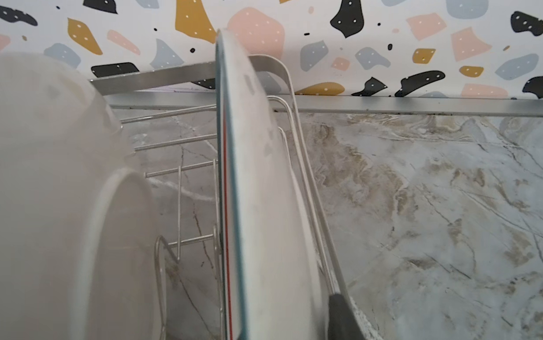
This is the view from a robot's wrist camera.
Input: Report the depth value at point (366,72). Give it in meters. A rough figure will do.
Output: 0.32 m
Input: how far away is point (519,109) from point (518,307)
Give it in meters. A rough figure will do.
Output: 0.20 m
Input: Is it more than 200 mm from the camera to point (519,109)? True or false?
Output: true
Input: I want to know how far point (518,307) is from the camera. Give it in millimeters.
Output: 217 mm
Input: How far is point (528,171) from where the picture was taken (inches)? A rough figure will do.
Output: 10 in
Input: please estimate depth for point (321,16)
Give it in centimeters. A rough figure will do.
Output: 27 cm
